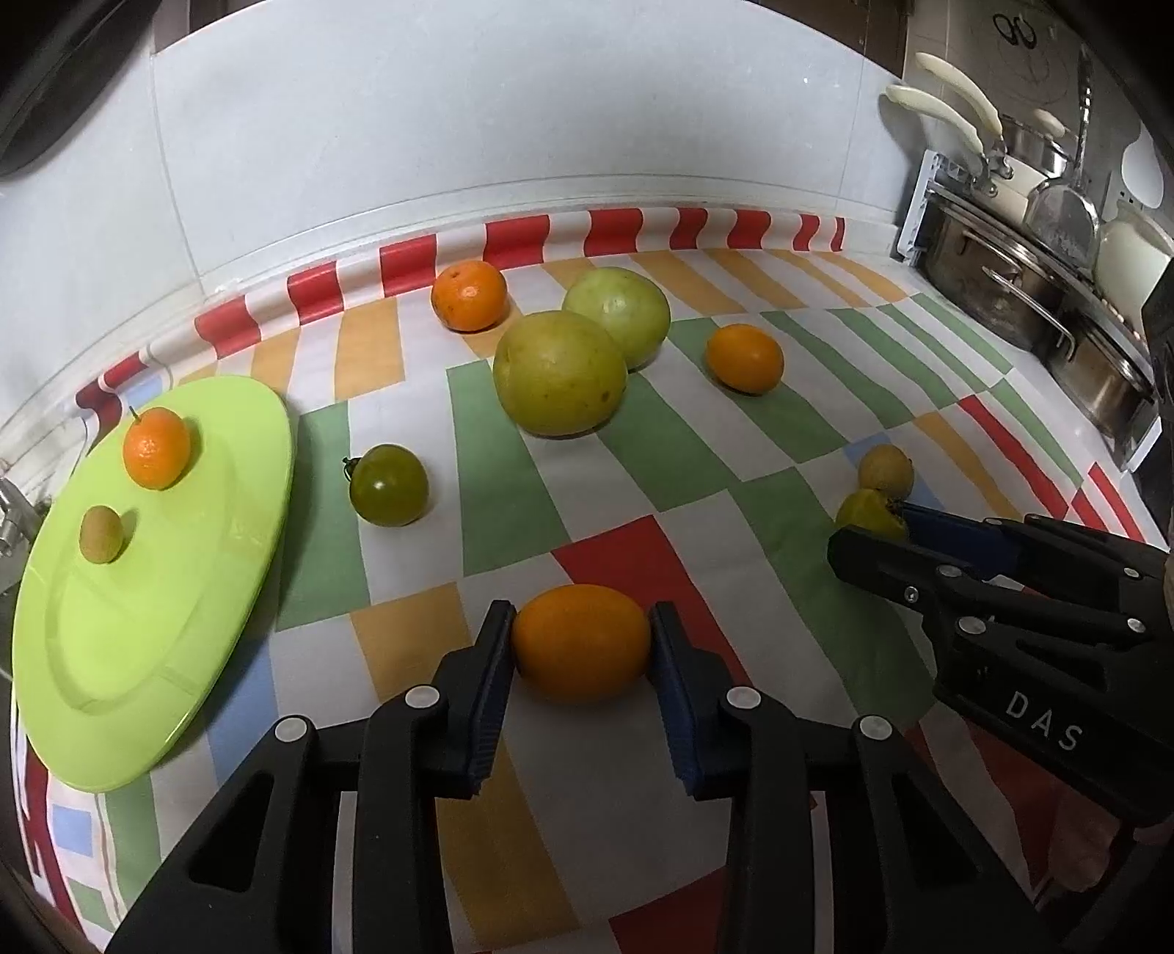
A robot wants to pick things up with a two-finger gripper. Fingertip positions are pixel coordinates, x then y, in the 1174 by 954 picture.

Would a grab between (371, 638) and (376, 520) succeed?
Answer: No

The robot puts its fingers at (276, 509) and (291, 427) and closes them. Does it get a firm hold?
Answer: No

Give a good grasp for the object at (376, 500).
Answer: [[326, 522], [465, 478]]

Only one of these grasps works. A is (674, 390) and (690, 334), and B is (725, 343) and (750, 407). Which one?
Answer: B

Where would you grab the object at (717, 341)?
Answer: [[687, 368], [790, 378]]

